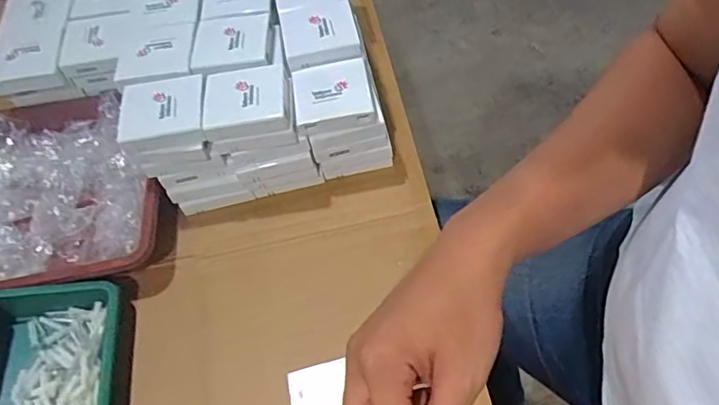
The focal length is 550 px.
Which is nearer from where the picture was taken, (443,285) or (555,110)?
(443,285)

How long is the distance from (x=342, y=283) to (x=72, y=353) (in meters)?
0.271

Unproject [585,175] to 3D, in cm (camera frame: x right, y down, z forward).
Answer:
(15.0, -1.8, 35.0)

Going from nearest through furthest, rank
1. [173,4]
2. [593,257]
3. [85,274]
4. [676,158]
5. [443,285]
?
[443,285] → [676,158] → [593,257] → [85,274] → [173,4]

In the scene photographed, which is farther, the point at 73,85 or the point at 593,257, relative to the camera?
the point at 73,85

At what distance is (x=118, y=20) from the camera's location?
0.717 metres

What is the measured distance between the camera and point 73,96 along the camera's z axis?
2.377ft

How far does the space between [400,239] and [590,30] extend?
63.19 inches

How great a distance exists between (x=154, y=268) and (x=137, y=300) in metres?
0.040

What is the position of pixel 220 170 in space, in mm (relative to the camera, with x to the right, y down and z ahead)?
(-155, -36, 642)

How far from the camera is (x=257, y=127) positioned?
587mm

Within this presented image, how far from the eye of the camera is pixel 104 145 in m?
0.678

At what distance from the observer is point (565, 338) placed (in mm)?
519

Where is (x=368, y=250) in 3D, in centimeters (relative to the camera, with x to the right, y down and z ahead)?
(1.2, 5.5, 62.4)

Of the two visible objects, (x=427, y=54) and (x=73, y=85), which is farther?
(x=427, y=54)

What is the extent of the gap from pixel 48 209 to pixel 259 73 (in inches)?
11.44

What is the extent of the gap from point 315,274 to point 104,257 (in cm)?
22.9

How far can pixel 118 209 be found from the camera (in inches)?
26.37

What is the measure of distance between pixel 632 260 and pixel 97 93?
0.653 meters

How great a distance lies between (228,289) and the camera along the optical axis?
61.6 centimetres

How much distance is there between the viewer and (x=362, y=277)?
60.6cm

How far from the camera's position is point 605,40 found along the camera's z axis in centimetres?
187.7

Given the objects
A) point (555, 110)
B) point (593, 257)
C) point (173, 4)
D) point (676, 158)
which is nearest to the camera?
point (676, 158)
